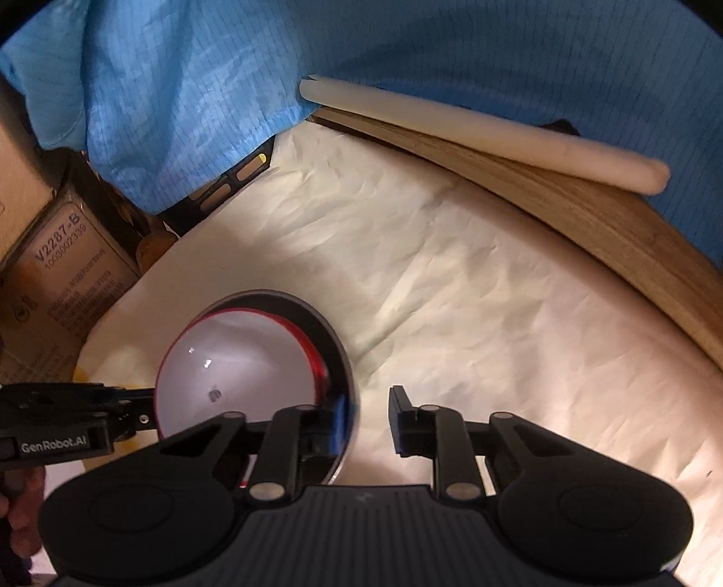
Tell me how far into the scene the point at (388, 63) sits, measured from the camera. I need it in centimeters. 18.1 cm.
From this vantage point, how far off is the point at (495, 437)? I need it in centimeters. 7.9 cm.
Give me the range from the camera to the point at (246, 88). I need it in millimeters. 188 mm.
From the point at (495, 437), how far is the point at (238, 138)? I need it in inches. 10.1 in.
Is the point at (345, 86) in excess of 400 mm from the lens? No.
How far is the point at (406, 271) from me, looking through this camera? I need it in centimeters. 21.4 cm.
